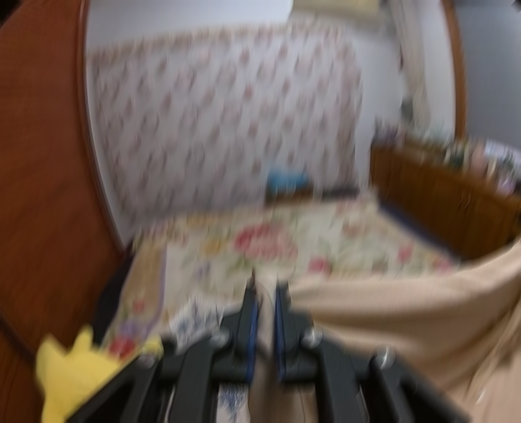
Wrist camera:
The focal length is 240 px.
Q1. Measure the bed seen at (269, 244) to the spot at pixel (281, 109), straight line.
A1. 4.1 feet

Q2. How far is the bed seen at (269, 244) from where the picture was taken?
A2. 3.3 feet

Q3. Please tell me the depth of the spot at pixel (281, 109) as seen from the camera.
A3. 5.9 feet

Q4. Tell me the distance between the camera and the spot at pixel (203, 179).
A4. 6.1 feet

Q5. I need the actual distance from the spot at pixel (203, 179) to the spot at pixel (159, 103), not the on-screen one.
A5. 2.4 feet

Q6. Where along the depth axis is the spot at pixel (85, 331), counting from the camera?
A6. 1.5 feet

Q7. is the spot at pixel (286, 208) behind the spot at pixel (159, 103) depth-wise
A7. no

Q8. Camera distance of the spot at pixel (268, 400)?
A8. 0.3 feet

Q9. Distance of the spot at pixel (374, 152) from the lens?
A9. 6.6 feet

